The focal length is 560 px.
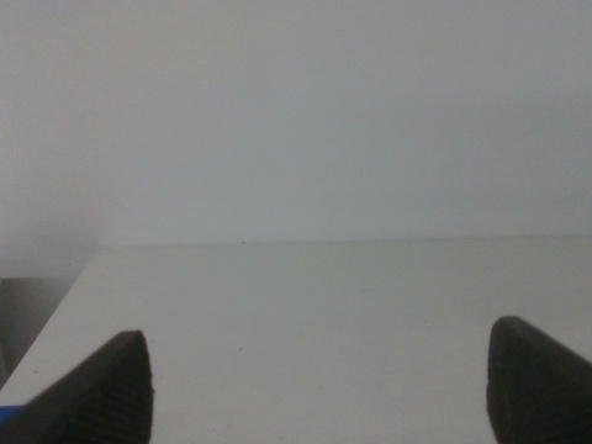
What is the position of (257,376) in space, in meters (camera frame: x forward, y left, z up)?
(0.438, 0.030, -0.121)

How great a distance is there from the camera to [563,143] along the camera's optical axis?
0.620 metres

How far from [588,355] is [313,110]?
1.153 feet

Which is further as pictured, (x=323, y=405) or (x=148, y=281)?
(x=148, y=281)

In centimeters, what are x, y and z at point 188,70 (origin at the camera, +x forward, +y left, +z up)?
(58.8, 11.3, 15.8)

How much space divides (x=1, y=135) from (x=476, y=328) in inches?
20.74

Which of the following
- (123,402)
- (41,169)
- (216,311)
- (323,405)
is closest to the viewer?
(123,402)

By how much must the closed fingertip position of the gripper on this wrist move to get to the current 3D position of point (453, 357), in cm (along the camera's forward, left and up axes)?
(33.4, -12.2, -7.9)

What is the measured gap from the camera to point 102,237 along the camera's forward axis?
659 mm

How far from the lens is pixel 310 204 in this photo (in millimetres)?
645

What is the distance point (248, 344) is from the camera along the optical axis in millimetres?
477

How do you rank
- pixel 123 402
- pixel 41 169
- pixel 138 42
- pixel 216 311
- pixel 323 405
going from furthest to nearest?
1. pixel 41 169
2. pixel 138 42
3. pixel 216 311
4. pixel 323 405
5. pixel 123 402

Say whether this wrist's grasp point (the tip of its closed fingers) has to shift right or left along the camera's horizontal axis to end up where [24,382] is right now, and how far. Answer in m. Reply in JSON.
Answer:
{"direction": "left", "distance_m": 0.217}

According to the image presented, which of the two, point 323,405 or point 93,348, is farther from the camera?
point 93,348

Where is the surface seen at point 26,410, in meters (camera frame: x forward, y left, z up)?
(0.087, 0.041, -0.029)

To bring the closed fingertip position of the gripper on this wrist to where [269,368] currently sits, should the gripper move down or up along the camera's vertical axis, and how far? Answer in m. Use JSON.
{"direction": "down", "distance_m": 0.086}

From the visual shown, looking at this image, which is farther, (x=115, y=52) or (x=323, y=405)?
(x=115, y=52)

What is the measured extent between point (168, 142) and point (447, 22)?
1.050 feet

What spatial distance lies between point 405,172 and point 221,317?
26.6 cm

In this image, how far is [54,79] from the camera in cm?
59.1

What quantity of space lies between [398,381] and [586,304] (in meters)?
0.221

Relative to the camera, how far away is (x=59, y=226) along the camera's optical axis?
653mm

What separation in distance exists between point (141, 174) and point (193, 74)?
12.7cm

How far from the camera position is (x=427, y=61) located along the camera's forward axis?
58.6cm

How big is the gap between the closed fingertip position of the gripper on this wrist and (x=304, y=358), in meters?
0.348

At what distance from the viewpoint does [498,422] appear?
0.372ft

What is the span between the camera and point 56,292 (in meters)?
0.686
